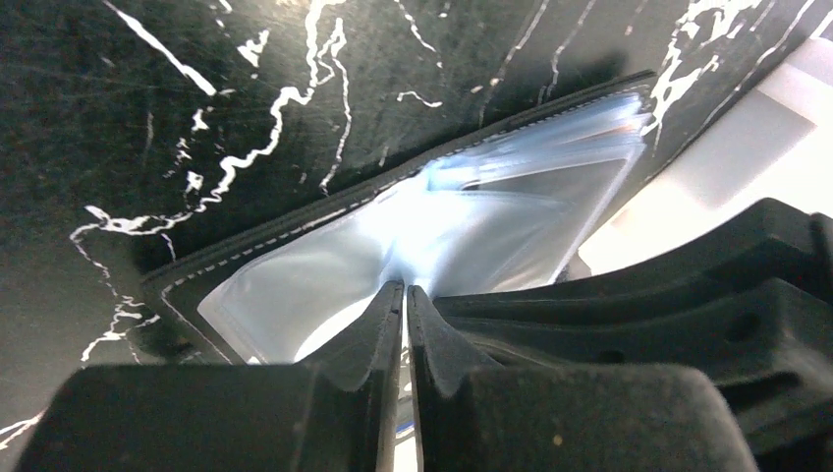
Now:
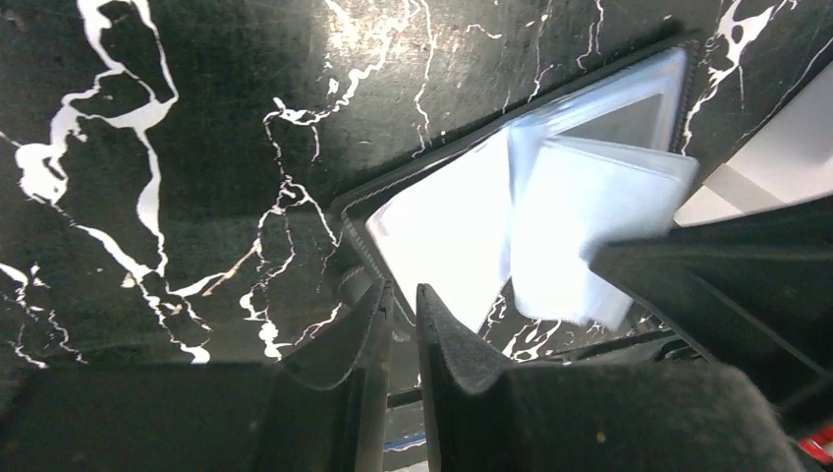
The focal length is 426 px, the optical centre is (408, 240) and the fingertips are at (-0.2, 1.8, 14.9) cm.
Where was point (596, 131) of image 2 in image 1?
[537, 184]
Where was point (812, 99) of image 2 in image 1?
[708, 148]
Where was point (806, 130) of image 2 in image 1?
[702, 175]
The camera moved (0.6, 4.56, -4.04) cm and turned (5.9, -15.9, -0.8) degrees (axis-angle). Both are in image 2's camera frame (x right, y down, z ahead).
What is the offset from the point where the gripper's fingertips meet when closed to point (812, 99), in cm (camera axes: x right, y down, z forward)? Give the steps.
Same point in image 1: (708, 148)
Lens distortion: small
Without the rotation = (708, 148) rotated by (-5.9, 15.9, 0.8) degrees = (927, 179)
Parallax in x = 927 − 812 = 115 px
Pixels from centre = 927 − 408 = 519 px
Depth = (focal length × move right − pixels from centre × move ahead) ÷ parallax = (426 × 0.6 − 519 × (-4.04)) ÷ 115 = (255.6 − (-2096.76)) ÷ 115 = 2352.36 ÷ 115 = 20.5 cm
Right of the camera ≈ 19.7 cm
Down from the camera ≈ -6.8 cm
From the fingertips = (right, down, depth) − fingertips = (19.7, -6.8, 20.5) − (-0.2, 1.8, 14.9) = (19.9, -8.6, 5.6) cm
If I closed now, would that point be between the fingertips? no
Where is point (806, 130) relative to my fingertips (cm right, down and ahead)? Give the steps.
Same point in image 1: (702, 175)
Lens distortion: small
Without the rotation = (702, 175) rotated by (-5.9, 15.9, 0.8) degrees = (920, 214)
Parallax in x = 920 − 806 = 114 px
Pixels from centre = 920 − 408 = 512 px
Depth = (focal length × move right − pixels from centre × move ahead) ÷ parallax = (426 × 0.6 − 512 × (-4.04)) ÷ 114 = (255.6 − (-2068.48)) ÷ 114 = 2324.08 ÷ 114 = 20.4 cm
Right of the camera ≈ 19.4 cm
Down from the camera ≈ -5.3 cm
From the fingertips = (right, down, depth) − fingertips = (19.4, -5.3, 20.4) − (-0.2, 1.8, 14.9) = (19.6, -7.1, 5.5) cm
If I closed now, would that point be between the fingertips? no
